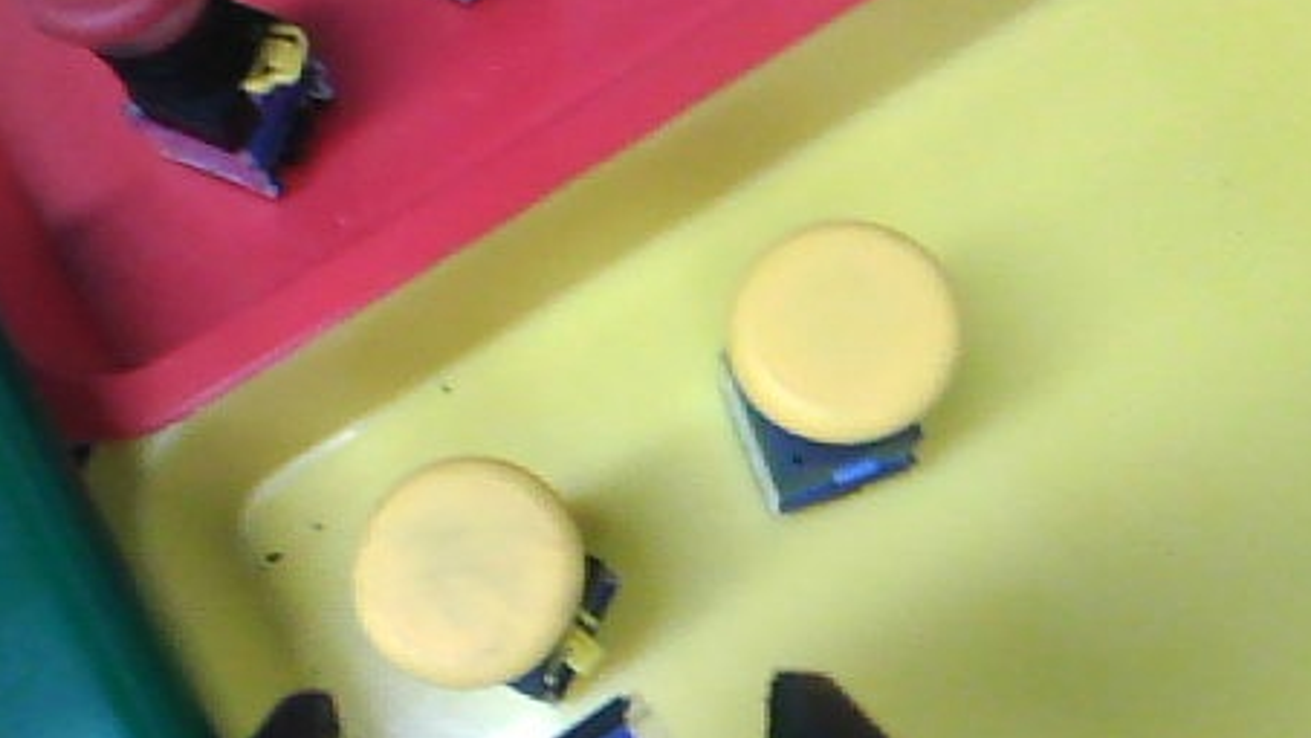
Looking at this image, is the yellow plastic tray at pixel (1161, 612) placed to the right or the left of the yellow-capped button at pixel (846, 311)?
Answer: Right.
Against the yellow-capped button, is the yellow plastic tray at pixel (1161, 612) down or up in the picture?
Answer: Down.
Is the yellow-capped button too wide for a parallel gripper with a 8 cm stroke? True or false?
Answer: False.
